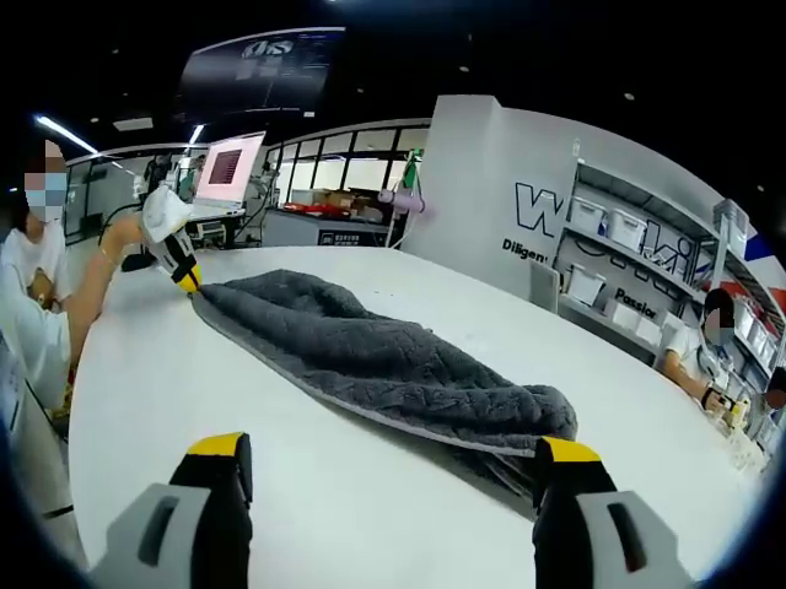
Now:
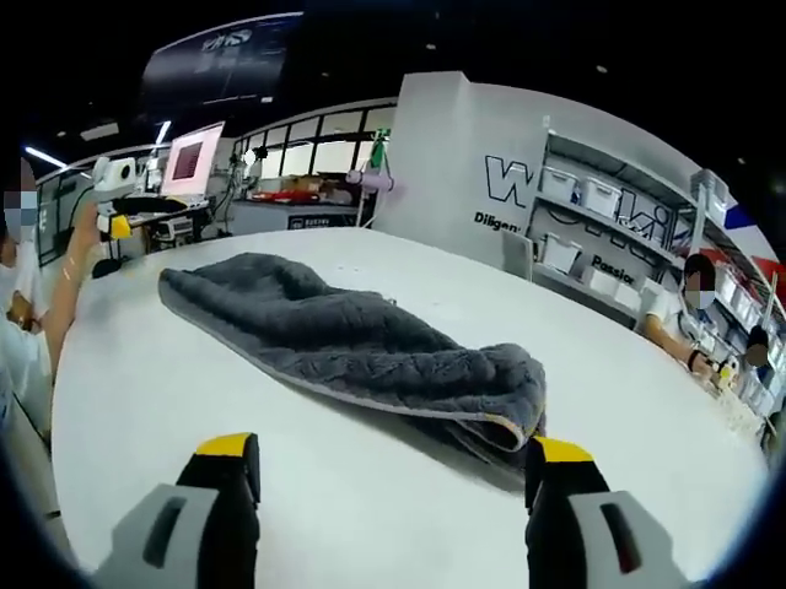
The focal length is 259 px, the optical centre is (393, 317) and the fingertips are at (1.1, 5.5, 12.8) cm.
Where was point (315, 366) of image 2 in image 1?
[369, 394]
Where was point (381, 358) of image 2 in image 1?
[438, 394]
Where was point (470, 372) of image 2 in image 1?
[520, 413]
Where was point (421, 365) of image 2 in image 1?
[477, 404]
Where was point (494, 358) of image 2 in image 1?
[541, 402]
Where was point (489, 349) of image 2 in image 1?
[534, 391]
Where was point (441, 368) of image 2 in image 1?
[495, 408]
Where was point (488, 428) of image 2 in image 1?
[523, 463]
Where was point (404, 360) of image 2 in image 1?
[461, 397]
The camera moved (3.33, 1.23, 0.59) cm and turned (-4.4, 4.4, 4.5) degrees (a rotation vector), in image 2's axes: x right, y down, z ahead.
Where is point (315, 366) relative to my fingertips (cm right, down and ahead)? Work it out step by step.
Match in image 1: (369, 394)
Lens distortion: too large to triangulate
Depth ~ 22.0 cm
Right of the camera ~ -7.0 cm
Down from the camera ~ 4.3 cm
Offset = (right, down, depth) - fingertips = (-7.0, 4.3, 22.0) - (1.1, 5.5, 12.8) = (-8.1, -1.2, 9.2) cm
If I closed now, would that point be between the fingertips? no
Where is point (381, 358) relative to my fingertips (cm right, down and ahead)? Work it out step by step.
Match in image 1: (438, 394)
Lens distortion: small
Corrected for the turn = (438, 394) rotated by (4.4, -4.4, -4.5) degrees = (422, 369)
Disparity in x = 422 - 381 = 41 px
Pixels from centre = 422 - 393 = 29 px
Depth = (focal length * move right - pixels from centre * move ahead) / disparity = (259 * 3.33 - 29 * 0.59) / 41 = (862.47 - 17.11) / 41 = 845.36 / 41 = 20.6 cm
Right of the camera = (x - centre x) * depth / focal length = (381 - 393) * 20.6 / 259 = -1.0 cm
Down from the camera = (y - centre y) * depth / focal length = (358 - 317) * 20.6 / 259 = 3.3 cm
Offset = (right, down, depth) - fingertips = (-1.0, 3.3, 20.6) - (1.1, 5.5, 12.8) = (-2.1, -2.2, 7.8) cm
If I closed now, would that point be between the fingertips? no
